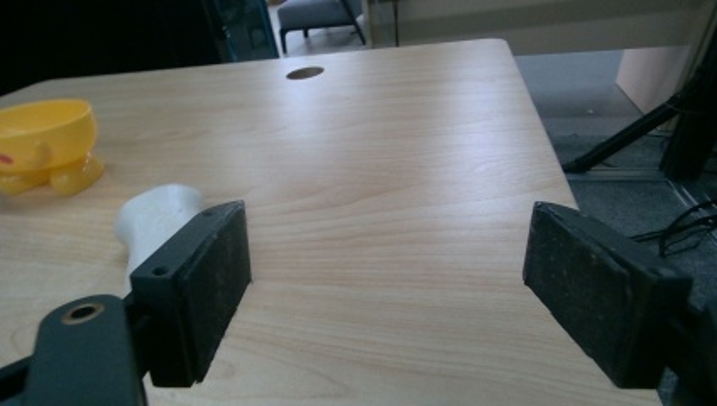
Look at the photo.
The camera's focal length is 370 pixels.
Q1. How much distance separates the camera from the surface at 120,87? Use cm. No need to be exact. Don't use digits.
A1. Fifty-six centimetres.

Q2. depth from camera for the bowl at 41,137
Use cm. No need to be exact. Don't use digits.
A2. Twenty-six centimetres.

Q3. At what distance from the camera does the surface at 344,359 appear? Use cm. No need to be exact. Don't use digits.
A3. Fourteen centimetres.

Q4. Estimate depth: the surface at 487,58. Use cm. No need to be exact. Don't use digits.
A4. Forty-one centimetres.

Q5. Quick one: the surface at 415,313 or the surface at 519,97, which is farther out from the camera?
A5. The surface at 519,97.

